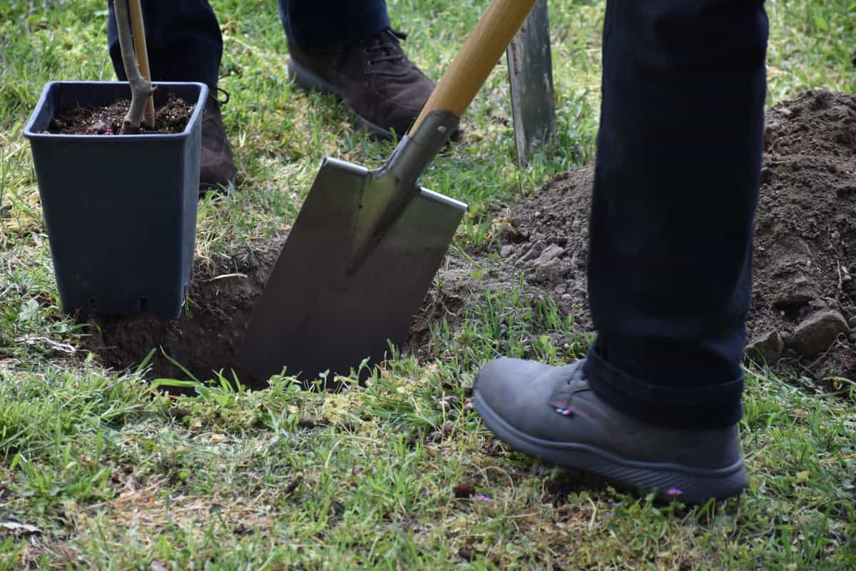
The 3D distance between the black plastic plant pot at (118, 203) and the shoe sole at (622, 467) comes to 62 cm.
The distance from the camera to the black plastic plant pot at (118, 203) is 146 cm.
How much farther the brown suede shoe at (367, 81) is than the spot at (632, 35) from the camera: 91 cm.
